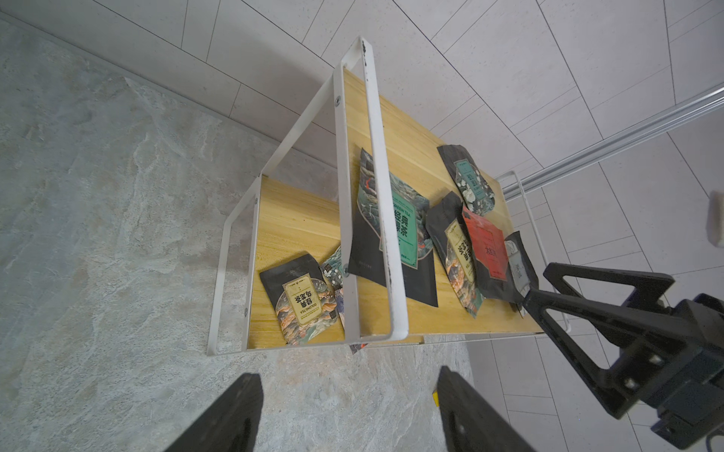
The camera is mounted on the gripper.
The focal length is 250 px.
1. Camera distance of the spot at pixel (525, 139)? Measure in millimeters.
625 millimeters.
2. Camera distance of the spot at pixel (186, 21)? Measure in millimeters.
374 millimeters.
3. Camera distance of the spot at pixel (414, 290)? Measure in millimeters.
164 millimeters.
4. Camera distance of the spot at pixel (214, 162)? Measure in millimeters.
453 millimeters.
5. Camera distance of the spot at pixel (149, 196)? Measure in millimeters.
375 millimeters.
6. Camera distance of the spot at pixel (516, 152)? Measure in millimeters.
666 millimeters.
